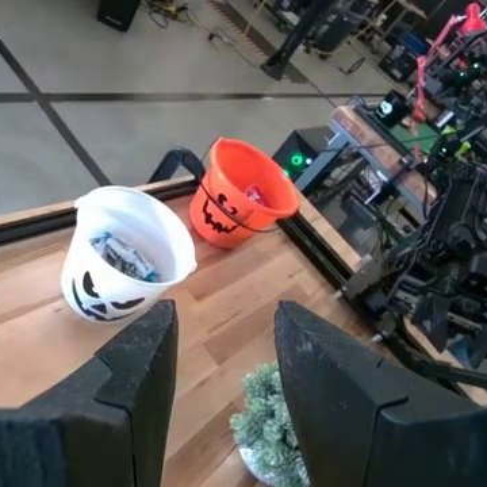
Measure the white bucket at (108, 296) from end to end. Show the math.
Physical span: about 16.7 cm
Opposite edges: (118, 323), (143, 193)
Span in pixels = sqrt((143 - 118)^2 + (323 - 193)^2) = 132 px
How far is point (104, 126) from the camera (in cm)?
240.7
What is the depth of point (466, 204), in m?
0.75
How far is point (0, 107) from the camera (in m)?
2.06
